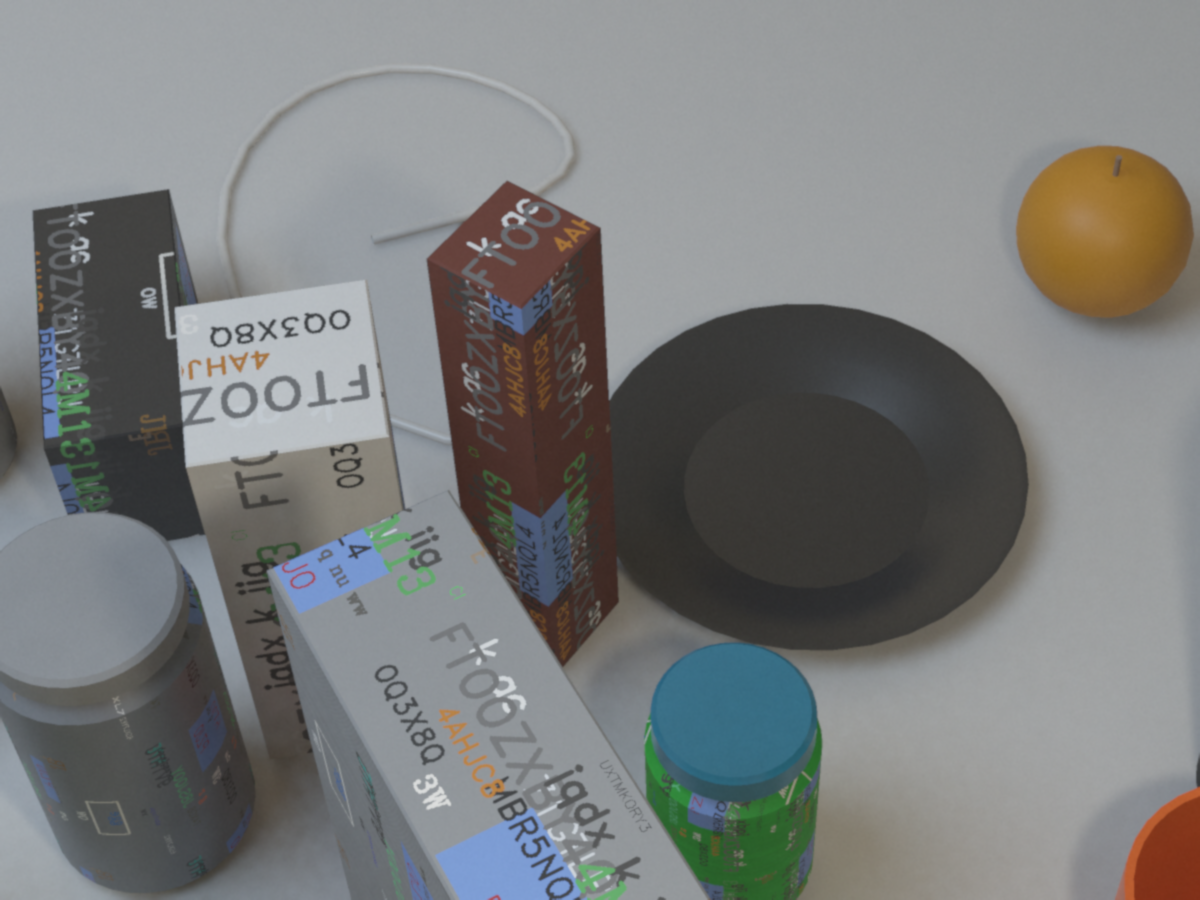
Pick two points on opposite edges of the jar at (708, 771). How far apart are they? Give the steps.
Actual size ≈ 5.9 cm
Edge pixels: (645, 771), (819, 771)
Apparent size = 819 - 645 = 174 px
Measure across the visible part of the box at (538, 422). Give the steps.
Actual size ≈ 5.8 cm
Edge pixels: (449, 427), (609, 419)
Apparent size = sqrt((609 - 449)^2 + (427 - 419)^2) = 160 px
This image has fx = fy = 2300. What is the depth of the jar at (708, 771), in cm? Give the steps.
Distance = focal length * actual size / apparent size = 2300 * 5.9 / 174 = 78.0 cm
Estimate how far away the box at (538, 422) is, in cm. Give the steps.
Distance = focal length * actual size / apparent size = 2300 * 5.8 / 160 = 83.4 cm
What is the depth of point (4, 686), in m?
0.758
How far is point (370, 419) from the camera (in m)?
0.748
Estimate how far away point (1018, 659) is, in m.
0.902
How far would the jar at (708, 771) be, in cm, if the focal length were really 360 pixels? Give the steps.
Distance = focal length * actual size / apparent size = 360 * 5.9 / 174 = 12.2 cm
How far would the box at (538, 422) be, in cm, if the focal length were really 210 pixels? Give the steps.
Distance = focal length * actual size / apparent size = 210 * 5.8 / 160 = 7.6 cm
